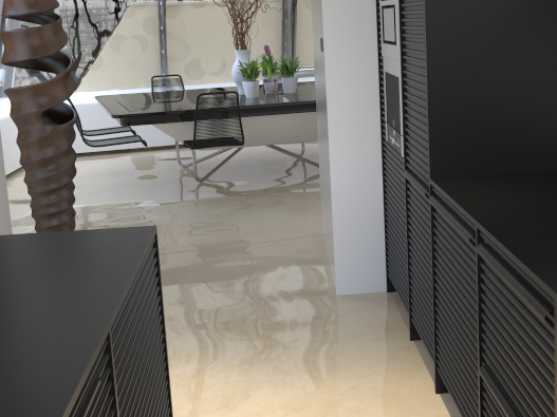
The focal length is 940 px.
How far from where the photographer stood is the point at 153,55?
451 inches

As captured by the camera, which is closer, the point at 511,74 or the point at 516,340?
the point at 516,340

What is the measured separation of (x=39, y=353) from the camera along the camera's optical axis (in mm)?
1832

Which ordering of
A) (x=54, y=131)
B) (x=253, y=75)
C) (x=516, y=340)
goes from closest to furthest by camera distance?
(x=516, y=340) → (x=54, y=131) → (x=253, y=75)

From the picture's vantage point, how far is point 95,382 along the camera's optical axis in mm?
1830

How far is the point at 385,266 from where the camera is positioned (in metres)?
5.00

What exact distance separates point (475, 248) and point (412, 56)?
122 centimetres

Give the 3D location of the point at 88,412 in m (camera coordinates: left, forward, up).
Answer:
(0.35, 1.76, -0.38)

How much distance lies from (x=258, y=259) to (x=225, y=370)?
1.88 metres

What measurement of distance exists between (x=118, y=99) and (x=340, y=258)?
5.03 m

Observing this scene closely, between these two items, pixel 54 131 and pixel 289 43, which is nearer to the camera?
pixel 54 131

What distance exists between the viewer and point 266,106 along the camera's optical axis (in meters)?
8.10

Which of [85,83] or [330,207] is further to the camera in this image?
[85,83]

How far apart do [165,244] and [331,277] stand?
59.9 inches

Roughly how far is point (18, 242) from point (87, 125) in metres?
8.41

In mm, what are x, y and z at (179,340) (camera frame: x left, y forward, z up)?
(466, 4468, -623)

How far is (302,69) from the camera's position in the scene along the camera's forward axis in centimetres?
1196

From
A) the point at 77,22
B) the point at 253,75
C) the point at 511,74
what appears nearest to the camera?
the point at 511,74

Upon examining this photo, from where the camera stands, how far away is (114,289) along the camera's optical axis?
7.34 ft

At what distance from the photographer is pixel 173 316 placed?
15.9 feet

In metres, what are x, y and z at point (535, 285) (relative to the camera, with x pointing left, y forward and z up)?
(-0.60, 2.16, -0.18)

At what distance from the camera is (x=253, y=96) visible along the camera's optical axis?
8.83m

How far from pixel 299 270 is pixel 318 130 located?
106 cm
